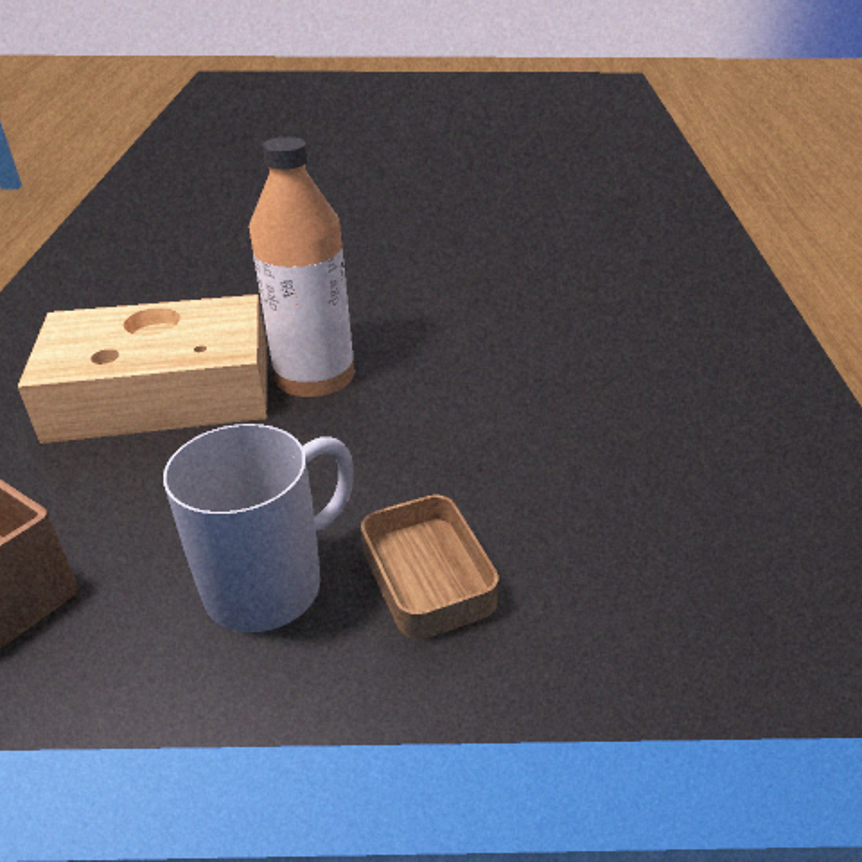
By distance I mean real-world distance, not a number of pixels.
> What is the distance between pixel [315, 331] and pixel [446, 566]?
around 22.8 cm
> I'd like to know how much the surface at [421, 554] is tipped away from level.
around 0°
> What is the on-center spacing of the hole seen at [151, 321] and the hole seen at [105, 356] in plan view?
around 5.7 cm
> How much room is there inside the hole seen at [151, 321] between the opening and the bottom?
around 1.5 cm
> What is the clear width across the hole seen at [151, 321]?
around 4.4 cm
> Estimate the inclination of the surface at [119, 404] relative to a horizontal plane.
around 90°
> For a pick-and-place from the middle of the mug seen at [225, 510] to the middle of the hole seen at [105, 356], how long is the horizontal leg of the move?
around 23.6 cm
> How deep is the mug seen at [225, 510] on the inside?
around 9.7 cm
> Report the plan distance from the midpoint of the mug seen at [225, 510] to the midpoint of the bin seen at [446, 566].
around 10.5 cm
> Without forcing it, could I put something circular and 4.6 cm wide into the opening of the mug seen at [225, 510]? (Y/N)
Y
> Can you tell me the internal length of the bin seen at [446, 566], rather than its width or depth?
around 8.8 cm
